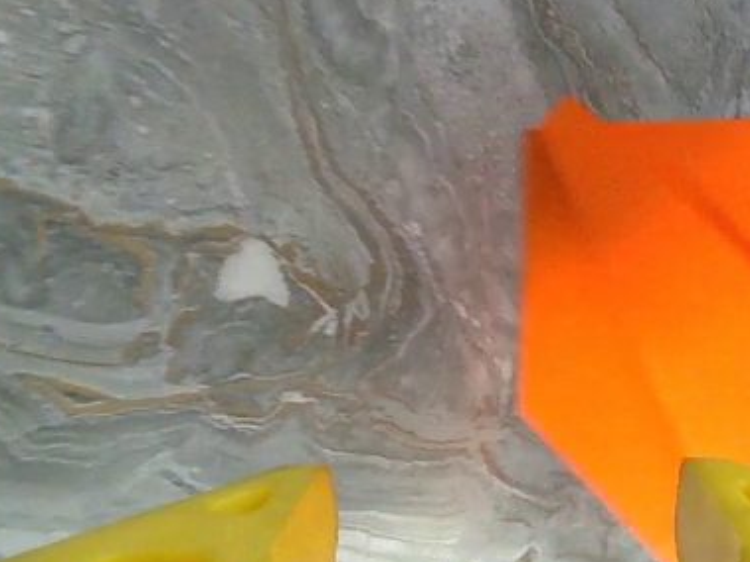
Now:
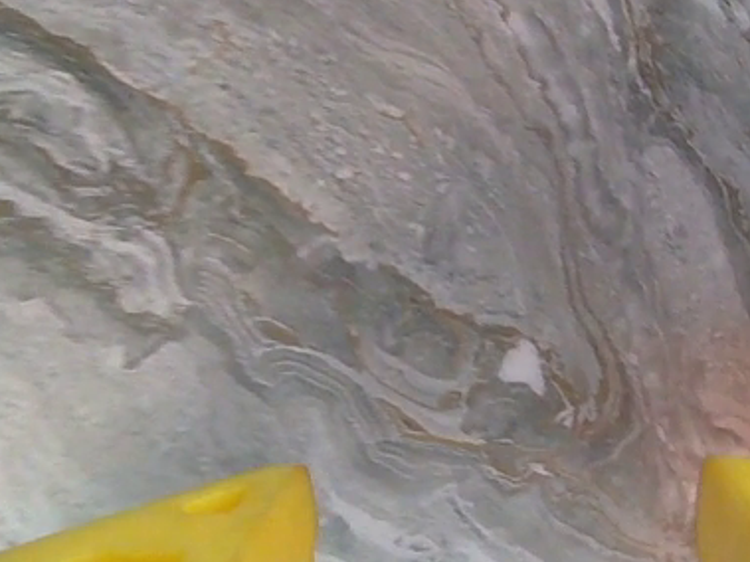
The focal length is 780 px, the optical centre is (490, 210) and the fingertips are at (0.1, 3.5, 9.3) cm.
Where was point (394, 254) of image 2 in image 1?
[2, 160]
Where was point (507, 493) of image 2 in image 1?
[252, 439]
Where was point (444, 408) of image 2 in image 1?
[134, 360]
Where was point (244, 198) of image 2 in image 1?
out of view
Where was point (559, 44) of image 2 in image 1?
out of view
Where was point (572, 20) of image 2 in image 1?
out of view
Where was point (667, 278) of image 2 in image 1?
[454, 115]
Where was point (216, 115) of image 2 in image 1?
out of view
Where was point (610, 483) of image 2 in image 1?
[399, 386]
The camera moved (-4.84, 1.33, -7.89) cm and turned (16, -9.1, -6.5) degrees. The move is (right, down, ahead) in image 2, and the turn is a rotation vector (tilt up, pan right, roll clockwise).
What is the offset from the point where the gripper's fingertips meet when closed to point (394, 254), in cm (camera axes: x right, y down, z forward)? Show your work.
Same point in image 1: (2, 160)
Lens distortion: small
With the camera's turn undone = (2, 160) rotated by (-16, 9.1, 6.5) degrees = (152, 330)
Shift in x = 152 - 394 = -242 px
Pixels from centre = 152 - 490 = -338 px
Depth = (focal length × move right - pixels from centre × move ahead) / shift = (780 × (-4.84) - (-338) × (-7.89)) / (-242) = (-3775.2 - 2666.82) / (-242) = -6442.02 / (-242) = 26.6 cm
Right of the camera = (x - centre x) × depth / focal length = (394 - 490) × 26.6 / 780 = -3.3 cm
Down from the camera = (y - centre y) × depth / focal length = (254 - 210) × 26.6 / 780 = 1.5 cm
Offset = (right, down, depth) - fingertips = (-3.3, 1.5, 26.6) - (0.1, 3.5, 9.3) = (-3.4, -2.0, 17.3) cm
Would the fingertips close on that exact spot? no
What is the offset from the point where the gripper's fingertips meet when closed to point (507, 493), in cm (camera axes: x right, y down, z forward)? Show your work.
Same point in image 1: (252, 439)
Lens distortion: small
With the camera's turn undone = (252, 439) rotated by (-16, 9.1, 6.5) degrees = (322, 663)
Shift in x = 322 - 507 = -185 px
Pixels from centre = 322 - 490 = -168 px
Depth = (focal length × move right - pixels from centre × move ahead) / shift = (780 × (-4.84) - (-168) × (-7.89)) / (-185) = (-3775.2 - 1325.52) / (-185) = -5100.72 / (-185) = 27.6 cm
Right of the camera = (x - centre x) × depth / focal length = (507 - 490) × 27.6 / 780 = 0.6 cm
Down from the camera = (y - centre y) × depth / focal length = (493 - 210) × 27.6 / 780 = 10.0 cm
Offset = (right, down, depth) - fingertips = (0.6, 10.0, 27.6) - (0.1, 3.5, 9.3) = (0.5, 6.5, 18.3) cm
Would the fingertips close on that exact spot? no
